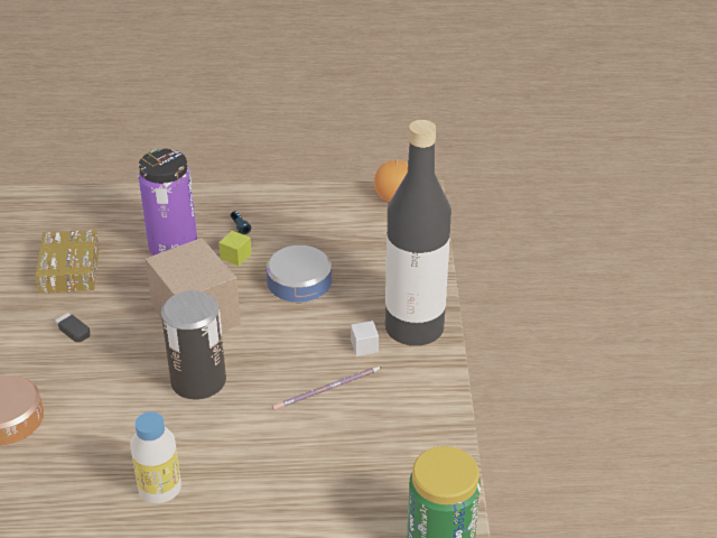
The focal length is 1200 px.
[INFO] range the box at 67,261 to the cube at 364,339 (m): 0.4
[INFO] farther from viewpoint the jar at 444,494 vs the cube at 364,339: cube
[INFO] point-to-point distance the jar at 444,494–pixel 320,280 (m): 0.5
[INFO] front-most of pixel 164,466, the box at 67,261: pixel 164,466
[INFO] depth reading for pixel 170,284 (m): 1.5
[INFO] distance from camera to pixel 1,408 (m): 1.4
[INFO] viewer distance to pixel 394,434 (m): 1.4
